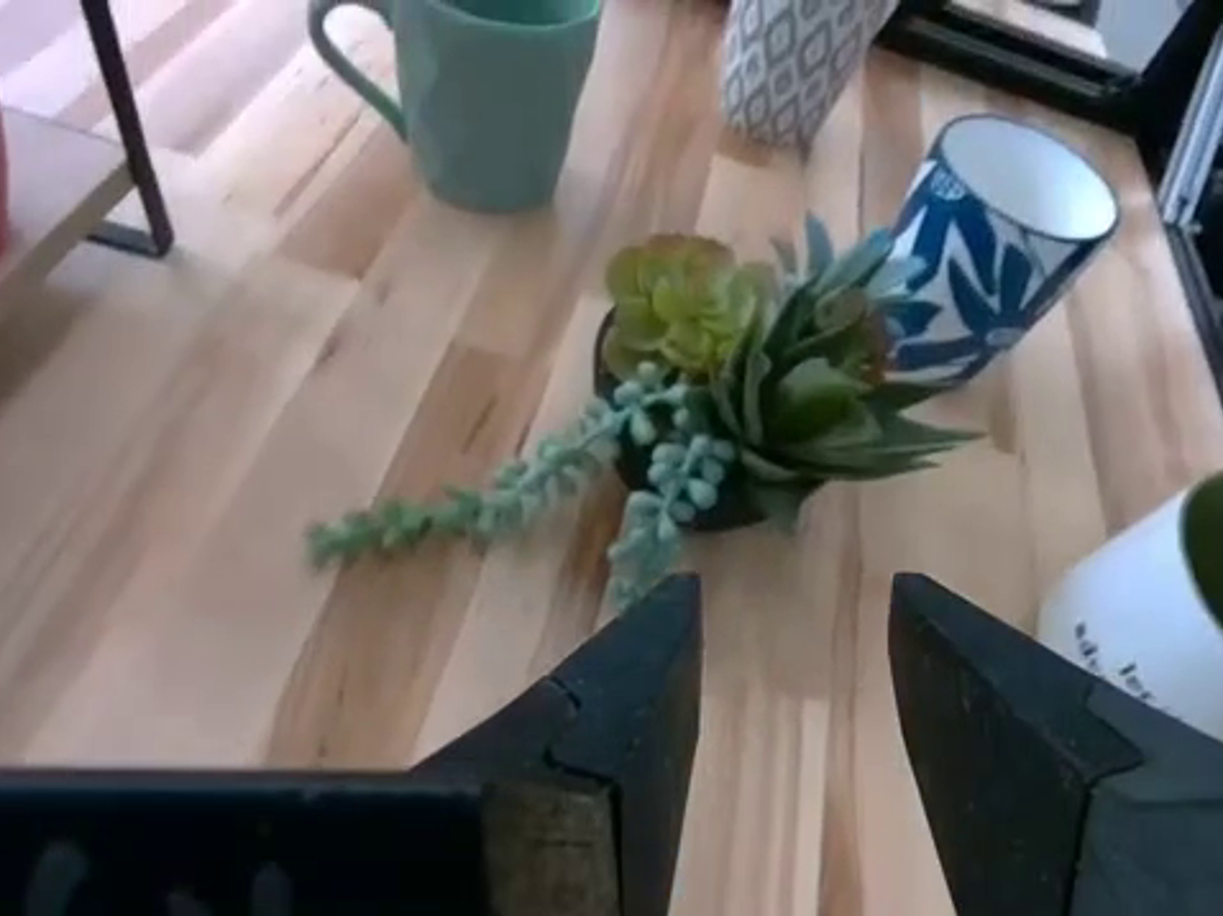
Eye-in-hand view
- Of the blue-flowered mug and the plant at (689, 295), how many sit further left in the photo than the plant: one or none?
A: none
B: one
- A
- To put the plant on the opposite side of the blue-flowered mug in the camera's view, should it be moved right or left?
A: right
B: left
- A
